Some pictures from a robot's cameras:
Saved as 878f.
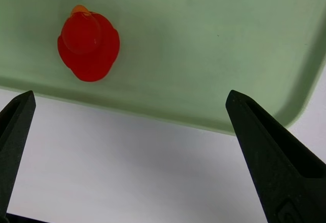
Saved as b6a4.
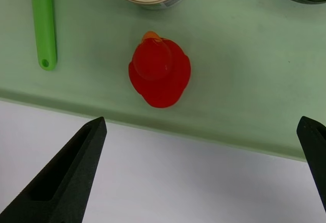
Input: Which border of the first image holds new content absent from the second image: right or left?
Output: right
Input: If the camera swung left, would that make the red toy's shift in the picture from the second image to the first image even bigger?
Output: no
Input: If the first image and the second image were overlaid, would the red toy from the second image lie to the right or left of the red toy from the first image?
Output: right
